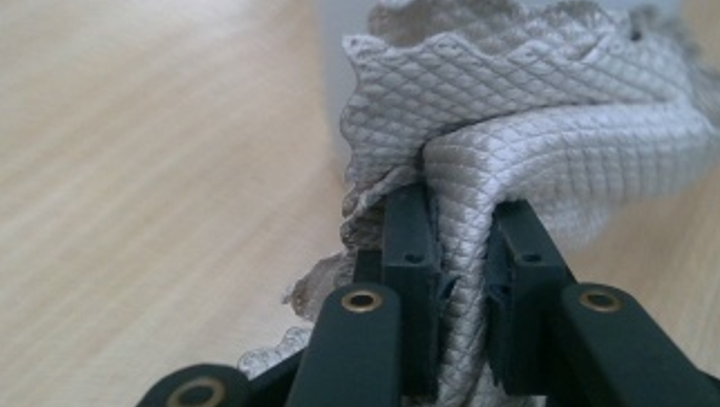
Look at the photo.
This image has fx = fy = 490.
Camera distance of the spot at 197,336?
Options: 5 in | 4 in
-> 5 in
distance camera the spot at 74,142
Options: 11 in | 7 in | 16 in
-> 7 in
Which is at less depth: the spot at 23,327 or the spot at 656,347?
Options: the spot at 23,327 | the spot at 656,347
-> the spot at 656,347
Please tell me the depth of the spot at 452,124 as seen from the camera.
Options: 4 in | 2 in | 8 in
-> 4 in
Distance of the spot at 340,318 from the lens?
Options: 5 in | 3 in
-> 3 in
